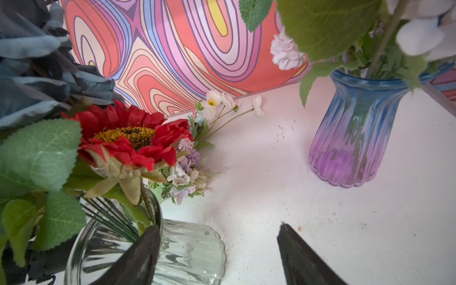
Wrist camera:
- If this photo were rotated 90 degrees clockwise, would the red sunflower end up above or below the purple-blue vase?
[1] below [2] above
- [2]
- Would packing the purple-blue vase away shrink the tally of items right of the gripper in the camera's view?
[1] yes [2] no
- [1]
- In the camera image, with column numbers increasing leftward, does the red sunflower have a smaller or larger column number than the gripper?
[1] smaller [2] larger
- [2]
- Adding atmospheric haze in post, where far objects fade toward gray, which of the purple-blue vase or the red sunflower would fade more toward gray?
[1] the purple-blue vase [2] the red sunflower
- [1]
